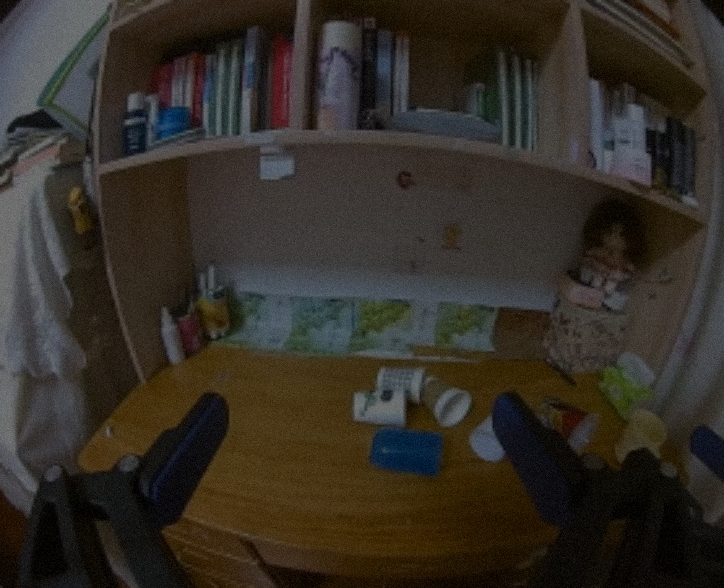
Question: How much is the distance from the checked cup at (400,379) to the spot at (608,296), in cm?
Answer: approximately 54.1 centimeters

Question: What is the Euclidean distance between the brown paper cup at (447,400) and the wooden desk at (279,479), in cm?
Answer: approximately 29.0 centimeters

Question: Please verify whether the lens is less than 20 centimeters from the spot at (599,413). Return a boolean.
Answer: false

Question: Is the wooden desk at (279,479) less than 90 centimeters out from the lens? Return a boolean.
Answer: true

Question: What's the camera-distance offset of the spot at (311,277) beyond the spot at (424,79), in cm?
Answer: approximately 19.5 centimeters

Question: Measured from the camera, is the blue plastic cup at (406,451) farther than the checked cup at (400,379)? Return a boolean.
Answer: false

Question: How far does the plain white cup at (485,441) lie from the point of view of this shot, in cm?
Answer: approximately 42.7 centimeters

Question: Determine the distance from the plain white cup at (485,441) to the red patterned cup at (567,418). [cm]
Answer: approximately 15.2 centimeters

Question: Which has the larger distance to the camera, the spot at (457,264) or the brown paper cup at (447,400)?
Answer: the spot at (457,264)

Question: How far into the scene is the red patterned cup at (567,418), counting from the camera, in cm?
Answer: approximately 41.3 centimeters

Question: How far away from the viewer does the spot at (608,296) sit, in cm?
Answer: approximately 58.3 centimeters

